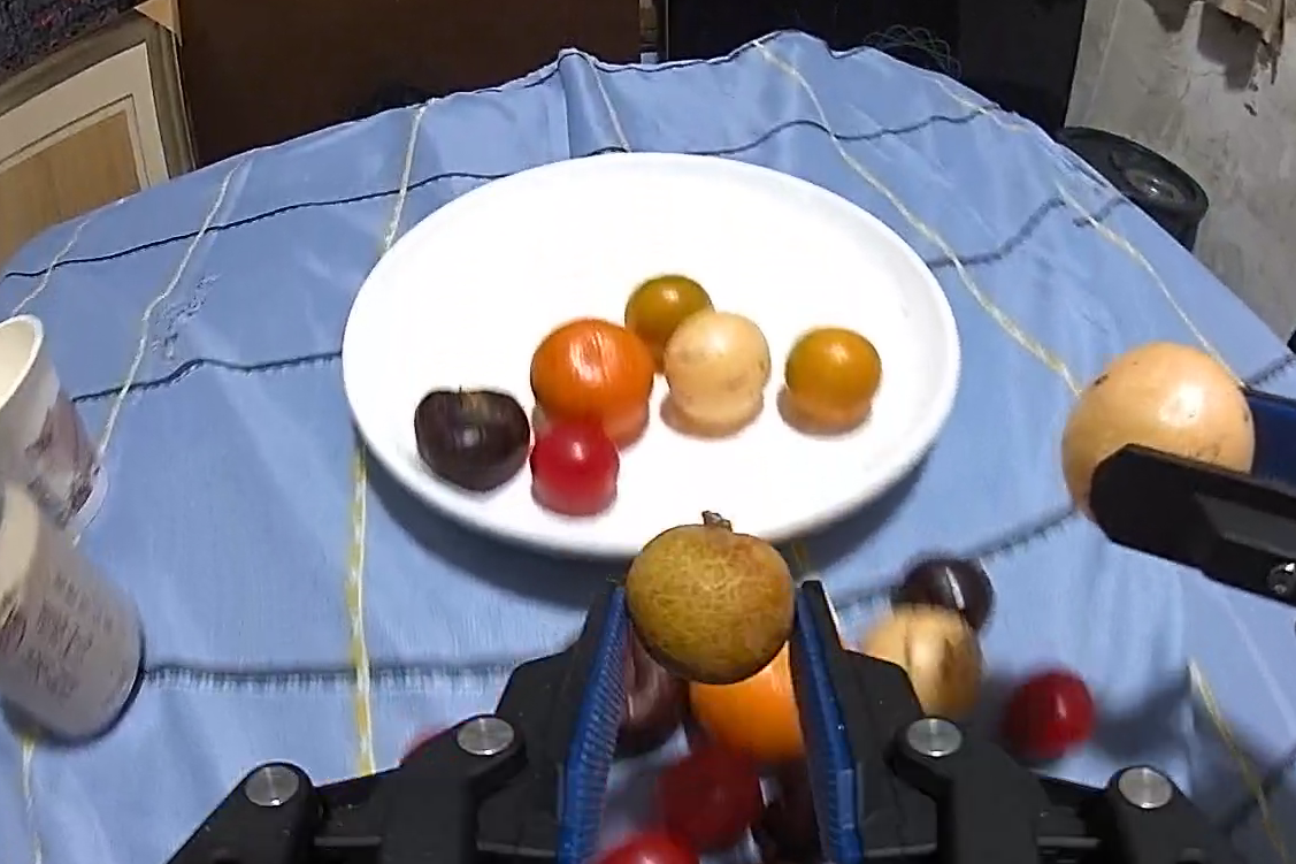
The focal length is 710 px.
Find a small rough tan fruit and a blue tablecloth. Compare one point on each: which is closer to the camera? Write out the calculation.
Small rough tan fruit: at (708, 599), depth ≈ 10.7 cm
Blue tablecloth: at (235, 479), depth ≈ 25.0 cm
Compare the depths: 10.7 < 25.0
Answer: small rough tan fruit
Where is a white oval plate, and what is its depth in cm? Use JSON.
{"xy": [833, 226], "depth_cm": 34.8}
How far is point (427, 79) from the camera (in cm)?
105.9
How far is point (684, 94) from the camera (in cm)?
50.8
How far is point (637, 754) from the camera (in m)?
0.19
